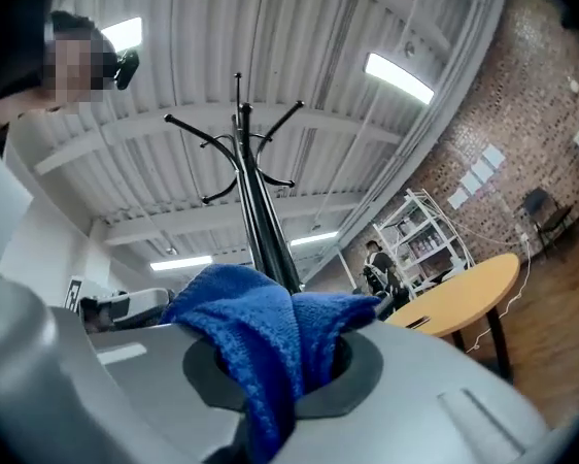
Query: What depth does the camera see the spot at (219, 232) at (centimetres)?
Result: 334.9 cm
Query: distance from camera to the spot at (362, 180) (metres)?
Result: 3.418 m
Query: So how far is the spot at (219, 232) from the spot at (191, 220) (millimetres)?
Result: 1003 mm
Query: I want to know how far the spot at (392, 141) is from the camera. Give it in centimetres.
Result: 213.6 cm
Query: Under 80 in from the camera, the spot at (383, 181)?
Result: no
